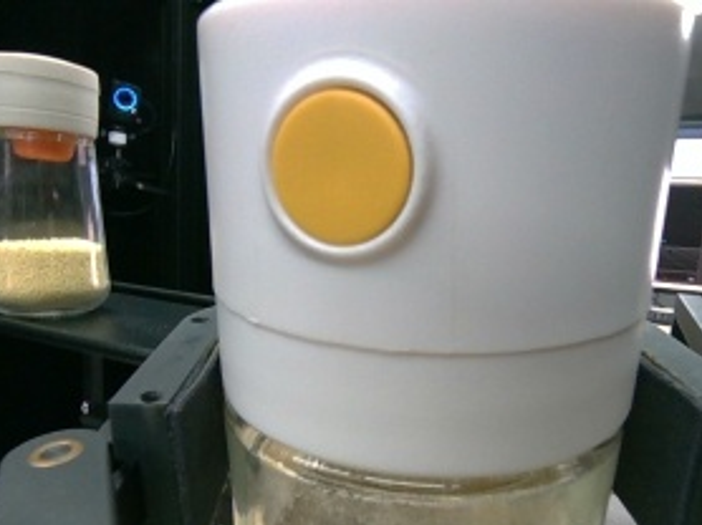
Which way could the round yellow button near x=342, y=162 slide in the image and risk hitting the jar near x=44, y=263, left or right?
left
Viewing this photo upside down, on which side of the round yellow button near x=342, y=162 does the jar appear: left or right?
right
